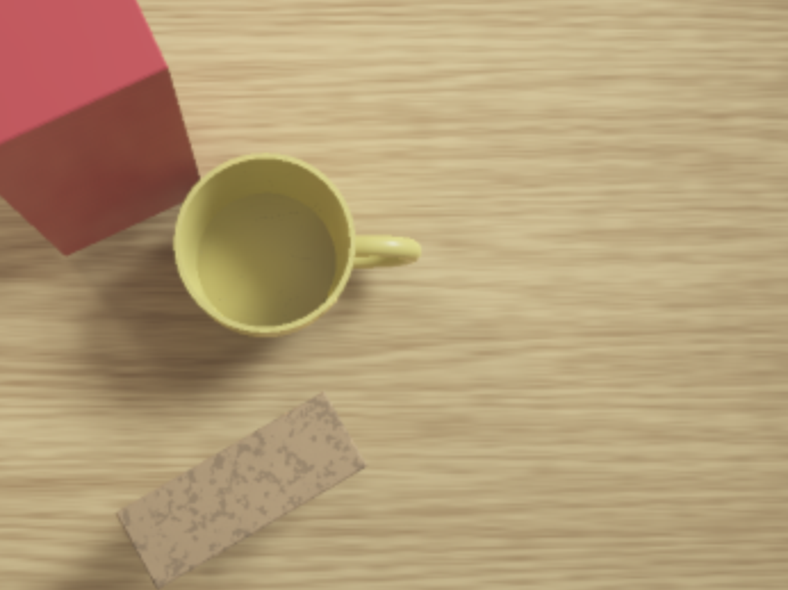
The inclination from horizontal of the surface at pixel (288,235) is 0°.
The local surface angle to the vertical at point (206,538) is 90°.
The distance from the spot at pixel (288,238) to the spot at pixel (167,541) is 0.228 m.
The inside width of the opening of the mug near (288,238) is 0.078 m.
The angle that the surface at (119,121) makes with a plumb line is 0°.
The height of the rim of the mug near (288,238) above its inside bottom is 0.064 m.
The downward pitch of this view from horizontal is 82°.
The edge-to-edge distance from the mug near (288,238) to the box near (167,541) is 0.035 m.
